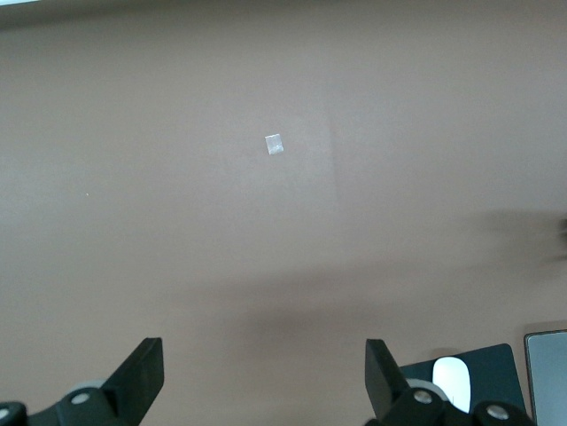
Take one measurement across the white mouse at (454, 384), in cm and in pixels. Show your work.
True size ~ 5.5 cm
Endpoints: (435, 384), (469, 384)
Size in the image = 469 - 435 = 34 px
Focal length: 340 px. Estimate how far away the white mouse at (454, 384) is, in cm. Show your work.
Distance = focal length * true size / size in the image = 340 * 5.5 / 34 = 55.0 cm
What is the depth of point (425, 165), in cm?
55.0
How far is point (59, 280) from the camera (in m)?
0.58
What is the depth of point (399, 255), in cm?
55.8
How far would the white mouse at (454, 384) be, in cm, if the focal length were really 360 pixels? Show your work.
Distance = focal length * true size / size in the image = 360 * 5.5 / 34 = 58.2 cm
